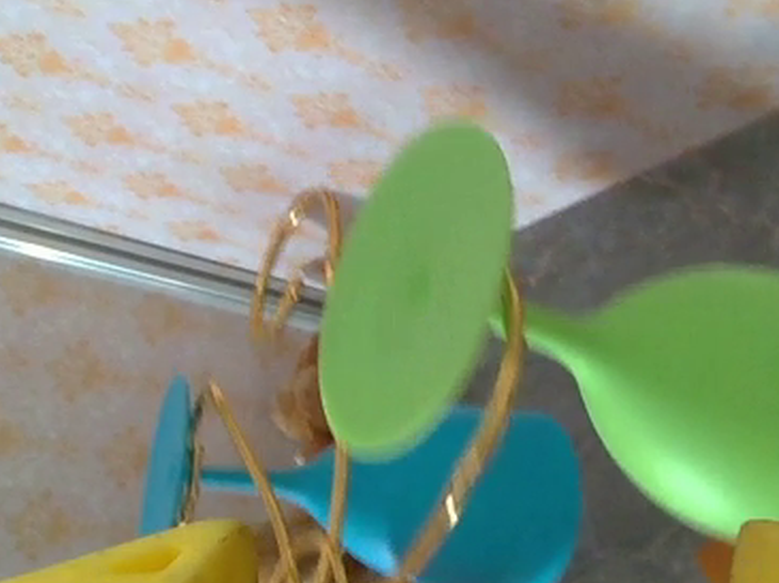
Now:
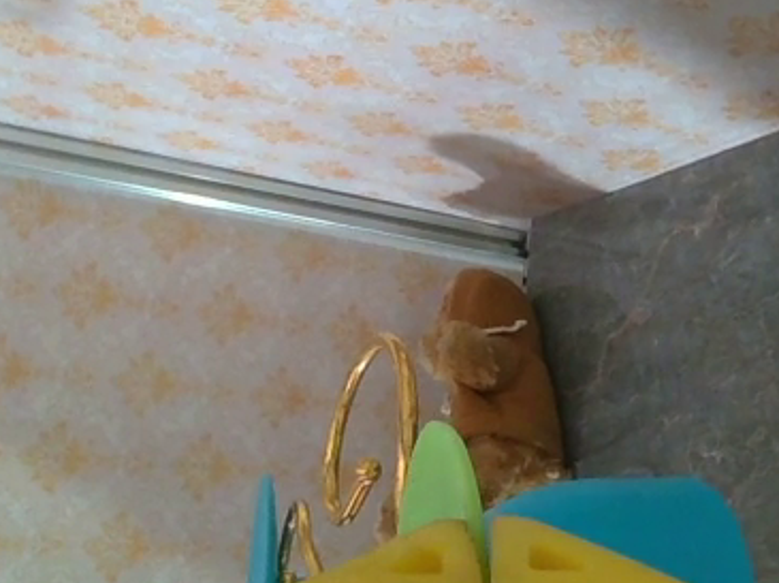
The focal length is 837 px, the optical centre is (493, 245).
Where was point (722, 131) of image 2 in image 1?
[552, 191]
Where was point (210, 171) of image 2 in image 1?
[73, 229]
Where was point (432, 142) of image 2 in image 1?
[297, 199]
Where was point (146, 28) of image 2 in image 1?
[46, 65]
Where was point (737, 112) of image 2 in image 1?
[564, 172]
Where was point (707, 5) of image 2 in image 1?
[540, 66]
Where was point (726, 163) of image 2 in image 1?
[557, 221]
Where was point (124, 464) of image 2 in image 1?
out of view
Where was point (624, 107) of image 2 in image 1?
hidden
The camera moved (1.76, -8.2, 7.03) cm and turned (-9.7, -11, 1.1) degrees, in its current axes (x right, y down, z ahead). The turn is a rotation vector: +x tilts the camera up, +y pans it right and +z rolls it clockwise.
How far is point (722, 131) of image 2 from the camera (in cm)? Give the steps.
Match in image 1: (552, 191)
Lens distortion: small
Without the rotation = (552, 191) rotated by (9.7, 11, -1.1) degrees = (719, 38)
Parallax in y = 38 - 131 = -93 px
Pixels from centre = 38 - 245 = -207 px
Depth = (focal length * move down - pixels from centre * move ahead) / parallax = (837 * (-8.2) - (-207) * 7.03) / (-93) = (-6863.4 - (-1455.21)) / (-93) = -5408.19 / (-93) = 58.2 cm
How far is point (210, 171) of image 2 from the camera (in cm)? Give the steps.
Match in image 1: (73, 229)
Lens distortion: small
Without the rotation = (73, 229) rotated by (9.7, 11, -1.1) degrees = (252, 98)
Parallax in y = 98 - 171 = -73 px
Pixels from centre = 98 - 245 = -147 px
Depth = (focal length * move down - pixels from centre * move ahead) / parallax = (837 * (-8.2) - (-147) * 7.03) / (-73) = (-6863.4 - (-1033.41)) / (-73) = -5829.99 / (-73) = 79.9 cm
